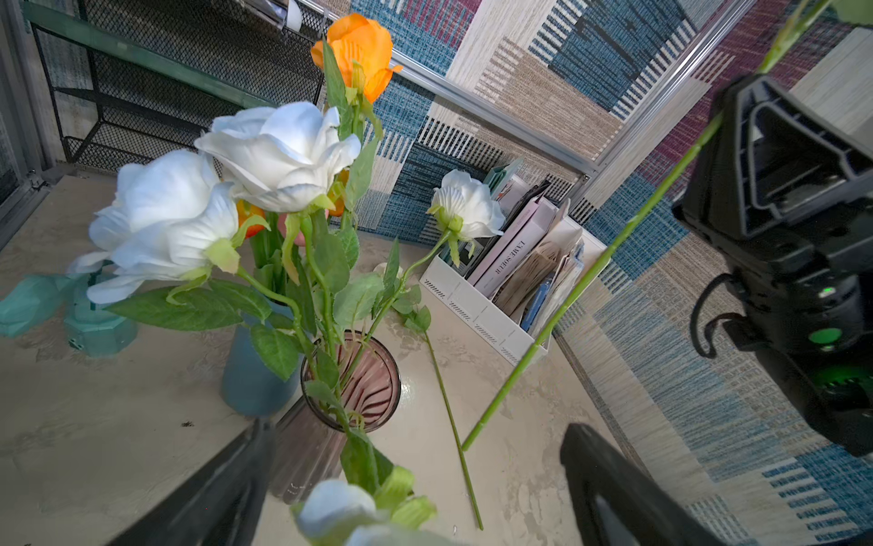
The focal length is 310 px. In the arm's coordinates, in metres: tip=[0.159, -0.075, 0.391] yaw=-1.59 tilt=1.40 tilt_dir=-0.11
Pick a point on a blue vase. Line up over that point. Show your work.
Blue vase: at (256, 393)
Spot straight below the gripper: below the picture
Gap right in the picture ≈ -0.070 m
Gap up in the picture ≈ 0.165 m
Picture right, in the arm's axes = (cos(yaw), sin(yaw)) = (cos(-1.59), sin(-1.59)) = (-0.019, -1.000)
Picture up, in the arm's axes = (-sin(yaw), cos(yaw)) = (1.000, -0.019)
Move = gap right · picture right + gap up · picture up = -0.070 · (-0.019, -1.000) + 0.165 · (1.000, -0.019) = (0.166, 0.067) m
Target = tip + move = (0.159, -0.075) + (0.166, 0.067) = (0.325, -0.008) m
Length of the move = √(0.166² + 0.067²) = 0.179 m
Lined up before the move (within 0.02 m)? 0.179 ≥ 0.02, so no
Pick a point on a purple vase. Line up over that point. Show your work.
Purple vase: at (371, 389)
Spot straight below the gripper: below the picture
Gap right in the picture ≈ 0.040 m
Gap up in the picture ≈ 0.136 m
Picture right, in the arm's axes = (cos(yaw), sin(yaw)) = (cos(-1.59), sin(-1.59)) = (-0.019, -1.000)
Picture up, in the arm's axes = (-sin(yaw), cos(yaw)) = (1.000, -0.019)
Move = gap right · picture right + gap up · picture up = 0.040 · (-0.019, -1.000) + 0.136 · (1.000, -0.019) = (0.135, -0.043) m
Target = tip + move = (0.159, -0.075) + (0.135, -0.043) = (0.294, -0.118) m
Length of the move = √(0.135² + (-0.043)²) = 0.142 m
Lined up before the move (within 0.02 m)? 0.142 ≥ 0.02, so no
